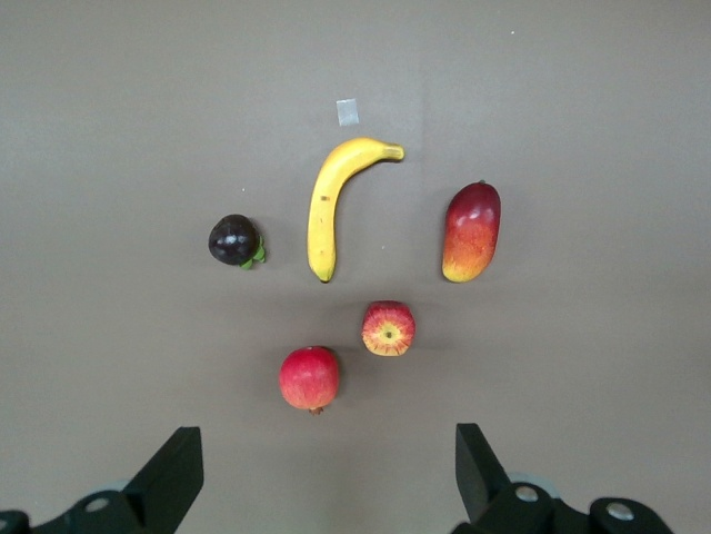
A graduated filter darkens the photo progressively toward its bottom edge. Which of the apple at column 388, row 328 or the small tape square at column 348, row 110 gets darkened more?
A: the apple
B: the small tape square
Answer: A
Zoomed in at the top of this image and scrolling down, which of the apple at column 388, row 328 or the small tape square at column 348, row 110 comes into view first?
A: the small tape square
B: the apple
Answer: A
